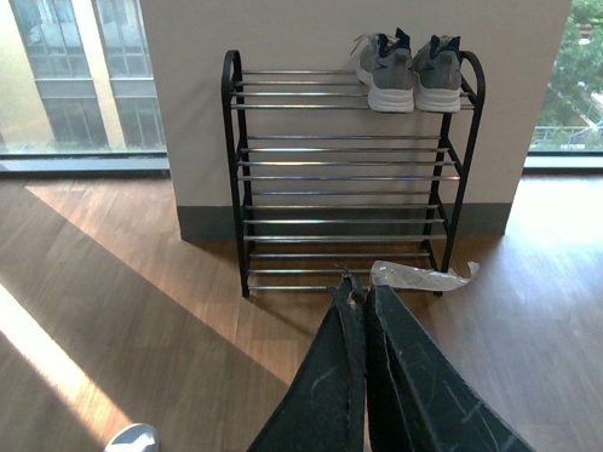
Input: Someone directly in front of the camera, looking back at it, wants to face the grey sneaker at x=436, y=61. Should they turn right or left?
Options: left | right
Output: left
Input: Is the grey sneaker closest to the left or right edge of the photo?
Options: right | left
Output: right
